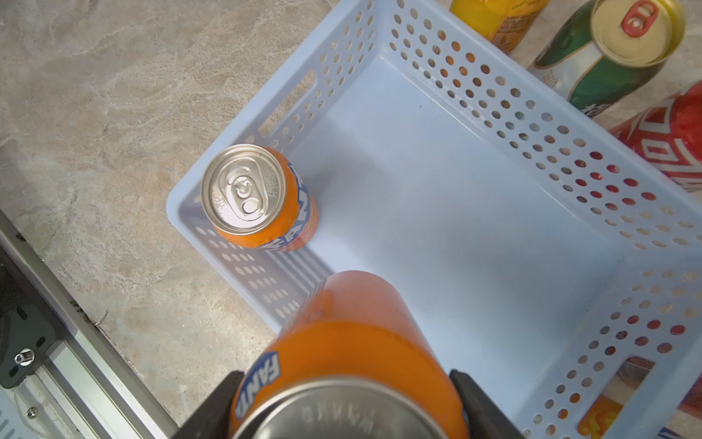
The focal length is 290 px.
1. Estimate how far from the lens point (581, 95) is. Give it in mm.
205 mm.
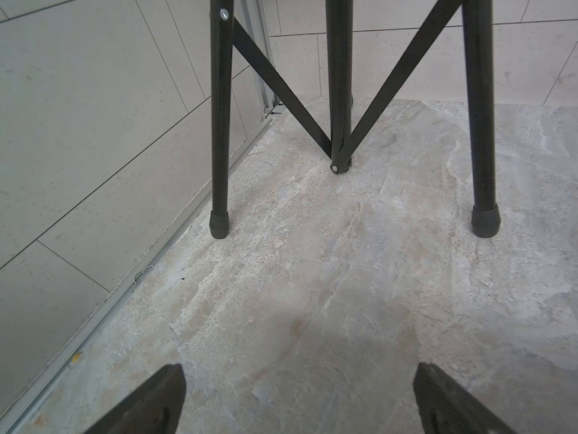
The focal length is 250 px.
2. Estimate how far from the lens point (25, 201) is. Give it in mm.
215 mm.
